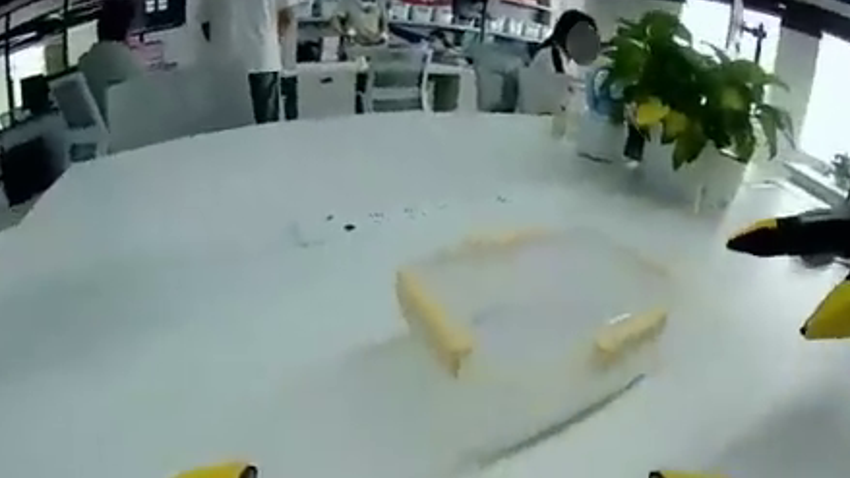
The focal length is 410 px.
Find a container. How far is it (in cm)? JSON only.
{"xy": [587, 337], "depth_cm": 19.5}
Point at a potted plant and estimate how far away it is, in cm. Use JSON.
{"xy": [699, 105], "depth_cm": 52.5}
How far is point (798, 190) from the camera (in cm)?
116.0
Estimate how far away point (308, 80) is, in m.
2.445
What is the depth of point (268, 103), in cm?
198.0
